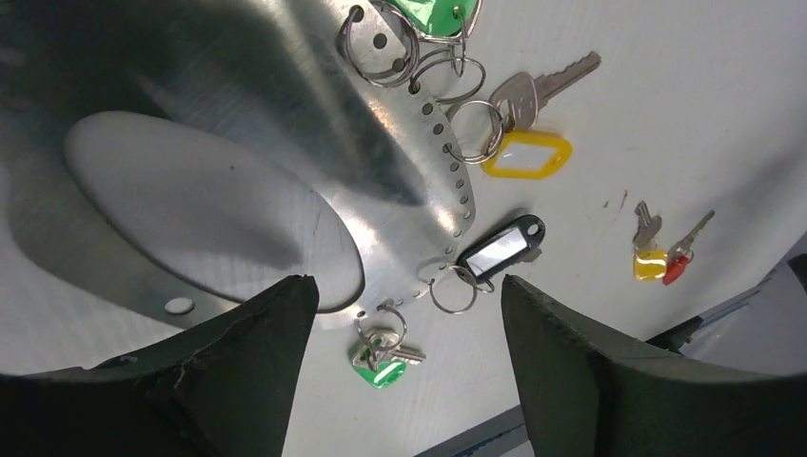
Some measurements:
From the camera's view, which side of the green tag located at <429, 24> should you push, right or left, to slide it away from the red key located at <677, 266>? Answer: right
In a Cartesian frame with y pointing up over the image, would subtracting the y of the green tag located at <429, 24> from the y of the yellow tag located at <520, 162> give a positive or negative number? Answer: negative
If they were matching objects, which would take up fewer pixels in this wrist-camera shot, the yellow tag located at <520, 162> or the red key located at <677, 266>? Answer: the red key
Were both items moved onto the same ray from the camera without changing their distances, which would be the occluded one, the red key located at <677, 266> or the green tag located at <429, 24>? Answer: the red key
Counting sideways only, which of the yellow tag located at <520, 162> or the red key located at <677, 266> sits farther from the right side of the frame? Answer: the yellow tag
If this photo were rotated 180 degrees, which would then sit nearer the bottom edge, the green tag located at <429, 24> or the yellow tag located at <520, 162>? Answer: the green tag
